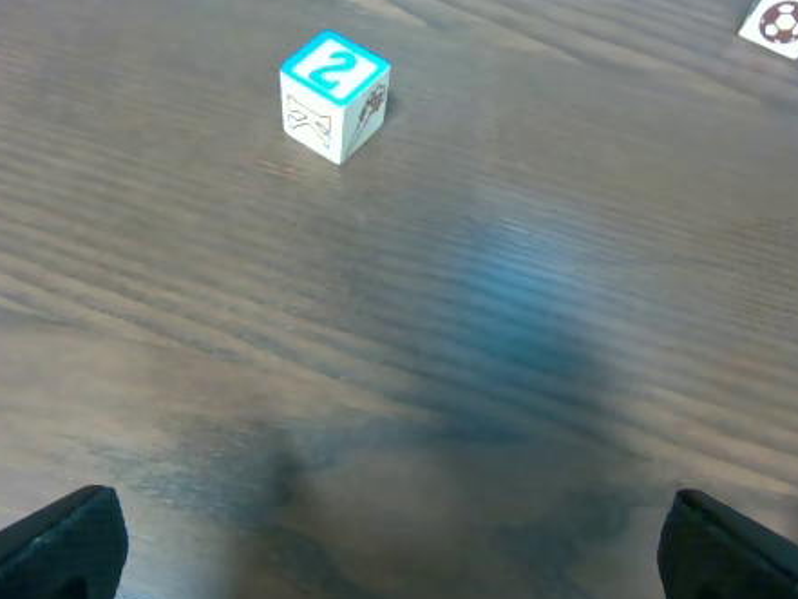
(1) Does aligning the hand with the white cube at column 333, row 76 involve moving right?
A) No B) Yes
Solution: A)
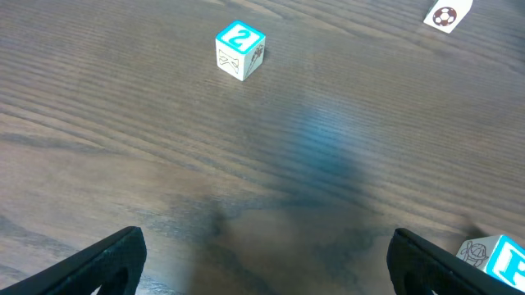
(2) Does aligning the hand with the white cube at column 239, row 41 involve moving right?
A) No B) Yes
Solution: A)
